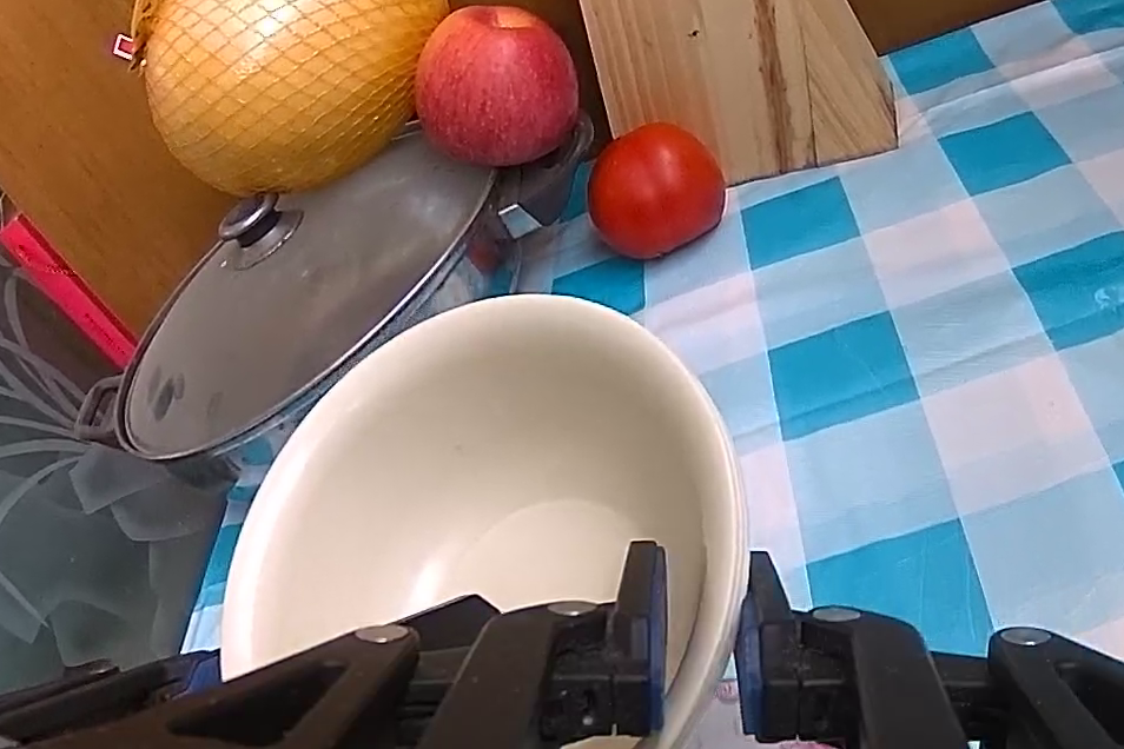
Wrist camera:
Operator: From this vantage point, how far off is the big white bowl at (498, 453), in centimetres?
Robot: ~18.1 centimetres.
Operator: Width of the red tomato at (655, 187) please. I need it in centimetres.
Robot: ~6.8 centimetres.
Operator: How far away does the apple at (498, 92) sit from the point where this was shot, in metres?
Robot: ~0.387 metres.
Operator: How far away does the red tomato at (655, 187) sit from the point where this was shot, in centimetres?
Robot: ~42.8 centimetres.
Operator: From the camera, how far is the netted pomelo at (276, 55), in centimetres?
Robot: ~36.6 centimetres.
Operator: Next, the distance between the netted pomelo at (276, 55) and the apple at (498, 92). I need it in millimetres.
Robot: ~112 millimetres.
